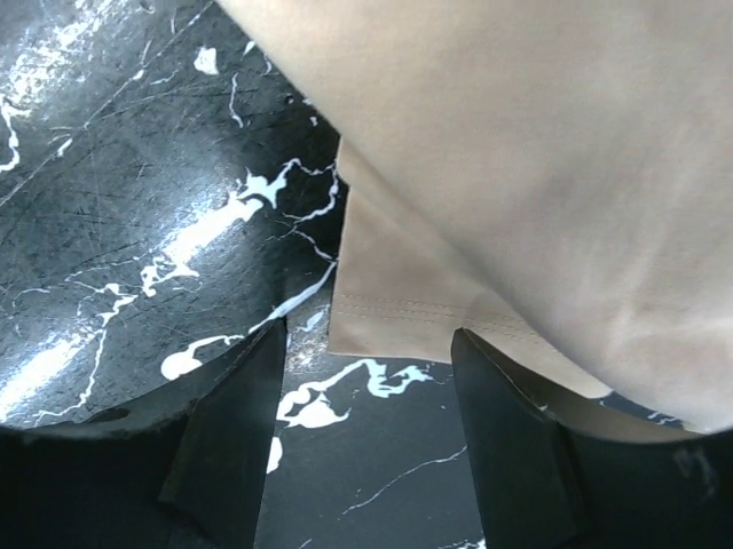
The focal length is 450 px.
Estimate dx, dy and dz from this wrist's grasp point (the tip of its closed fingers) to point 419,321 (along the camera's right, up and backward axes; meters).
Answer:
(0.018, 0.005, -0.004)

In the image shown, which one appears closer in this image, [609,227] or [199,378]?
[199,378]

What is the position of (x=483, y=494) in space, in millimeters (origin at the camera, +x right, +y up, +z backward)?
(28, -54, -112)

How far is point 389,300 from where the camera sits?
0.487 ft

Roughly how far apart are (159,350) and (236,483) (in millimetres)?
73

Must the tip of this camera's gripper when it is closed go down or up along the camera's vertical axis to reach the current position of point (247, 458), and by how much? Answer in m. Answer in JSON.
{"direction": "down", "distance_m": 0.024}

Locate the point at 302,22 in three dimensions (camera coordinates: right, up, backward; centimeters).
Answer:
(-1.6, 6.0, -10.4)

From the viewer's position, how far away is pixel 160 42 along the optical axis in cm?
11.4

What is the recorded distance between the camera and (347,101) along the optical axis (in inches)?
4.48

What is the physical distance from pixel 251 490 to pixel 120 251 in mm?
82

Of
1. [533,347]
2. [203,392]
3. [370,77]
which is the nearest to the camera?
[203,392]

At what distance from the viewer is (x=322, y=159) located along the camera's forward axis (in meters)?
0.13

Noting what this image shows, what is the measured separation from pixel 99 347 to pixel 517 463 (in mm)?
139

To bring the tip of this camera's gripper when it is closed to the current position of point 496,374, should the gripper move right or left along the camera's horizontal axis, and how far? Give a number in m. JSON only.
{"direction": "right", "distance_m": 0.030}

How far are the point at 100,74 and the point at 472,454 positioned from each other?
14.3 centimetres

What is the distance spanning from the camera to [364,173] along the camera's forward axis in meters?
0.13

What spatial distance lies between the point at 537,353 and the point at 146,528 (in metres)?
0.14

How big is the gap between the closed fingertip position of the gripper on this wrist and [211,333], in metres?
0.05

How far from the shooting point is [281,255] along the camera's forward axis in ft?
0.47

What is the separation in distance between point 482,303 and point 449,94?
0.227 feet

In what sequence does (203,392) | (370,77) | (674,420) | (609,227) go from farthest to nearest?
(674,420), (609,227), (370,77), (203,392)

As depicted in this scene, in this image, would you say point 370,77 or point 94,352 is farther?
point 94,352

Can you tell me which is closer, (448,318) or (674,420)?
(448,318)

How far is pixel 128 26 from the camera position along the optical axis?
11.2cm

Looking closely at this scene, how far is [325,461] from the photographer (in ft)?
0.60

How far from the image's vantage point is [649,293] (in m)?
0.15

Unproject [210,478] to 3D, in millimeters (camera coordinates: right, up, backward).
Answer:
(-30, -37, -83)
